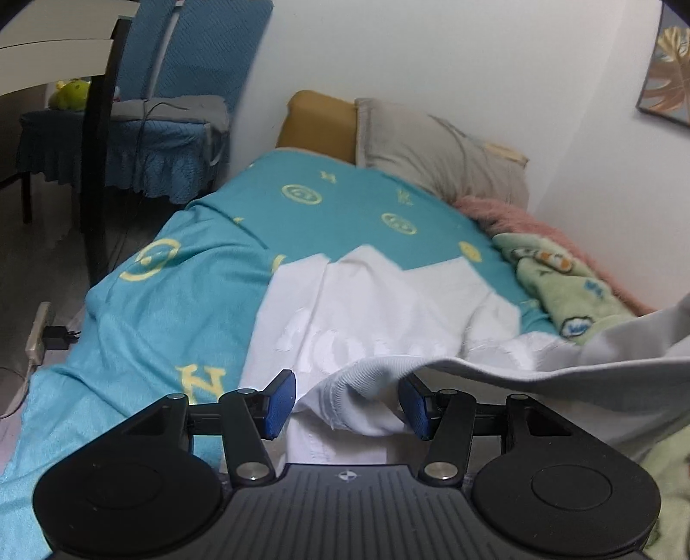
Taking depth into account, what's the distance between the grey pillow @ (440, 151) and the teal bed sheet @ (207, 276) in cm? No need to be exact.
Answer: roughly 86 cm
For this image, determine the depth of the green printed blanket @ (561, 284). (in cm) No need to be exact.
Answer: roughly 60 cm
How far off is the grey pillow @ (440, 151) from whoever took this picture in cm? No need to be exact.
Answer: roughly 90 cm
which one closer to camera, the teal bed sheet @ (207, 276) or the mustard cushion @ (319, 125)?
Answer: the teal bed sheet
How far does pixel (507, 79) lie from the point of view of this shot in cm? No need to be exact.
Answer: roughly 90 cm
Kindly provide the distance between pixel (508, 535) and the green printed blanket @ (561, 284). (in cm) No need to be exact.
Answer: roughly 71 cm
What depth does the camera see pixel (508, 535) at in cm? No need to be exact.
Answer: roughly 4 cm
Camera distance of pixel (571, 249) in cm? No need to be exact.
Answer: roughly 71 cm
